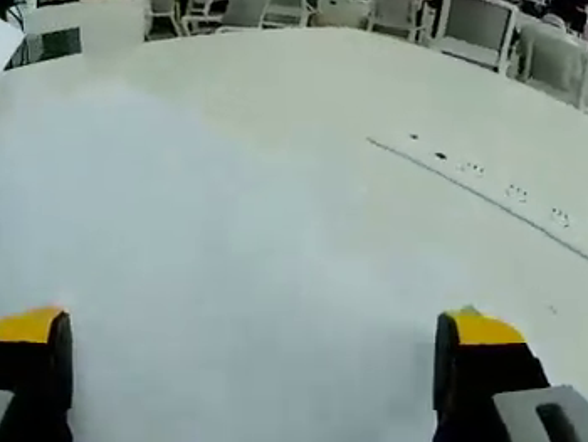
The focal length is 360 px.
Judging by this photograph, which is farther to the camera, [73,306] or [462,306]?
[462,306]

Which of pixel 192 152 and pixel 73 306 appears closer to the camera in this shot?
pixel 73 306

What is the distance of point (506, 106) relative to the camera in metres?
0.44

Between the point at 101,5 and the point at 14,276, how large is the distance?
2035 mm

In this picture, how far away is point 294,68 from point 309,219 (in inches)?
12.73

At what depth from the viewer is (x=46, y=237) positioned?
0.15 m

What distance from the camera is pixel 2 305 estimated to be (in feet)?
0.37

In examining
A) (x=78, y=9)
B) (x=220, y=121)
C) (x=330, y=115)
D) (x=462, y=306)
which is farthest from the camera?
(x=78, y=9)

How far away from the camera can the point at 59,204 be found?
0.558 ft

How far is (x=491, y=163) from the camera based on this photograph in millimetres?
275

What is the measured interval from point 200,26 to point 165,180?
2299 mm

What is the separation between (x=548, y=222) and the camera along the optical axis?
8.34 inches

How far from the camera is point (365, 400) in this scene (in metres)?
0.11

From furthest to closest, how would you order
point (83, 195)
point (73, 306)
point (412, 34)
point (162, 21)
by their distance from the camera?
point (412, 34) → point (162, 21) → point (83, 195) → point (73, 306)

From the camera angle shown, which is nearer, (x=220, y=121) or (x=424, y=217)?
(x=424, y=217)

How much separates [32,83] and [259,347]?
42.1 centimetres

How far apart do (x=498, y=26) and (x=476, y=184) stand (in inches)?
75.90

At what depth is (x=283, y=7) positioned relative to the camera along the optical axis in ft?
9.37

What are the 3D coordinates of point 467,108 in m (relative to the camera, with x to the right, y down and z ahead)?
(0.226, -0.133, 0.397)

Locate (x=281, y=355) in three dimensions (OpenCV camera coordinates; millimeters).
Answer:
(-4, 50, 126)

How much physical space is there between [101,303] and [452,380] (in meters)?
0.13

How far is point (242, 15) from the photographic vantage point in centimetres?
188.6

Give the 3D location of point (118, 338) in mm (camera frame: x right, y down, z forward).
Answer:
(-64, 48, 118)
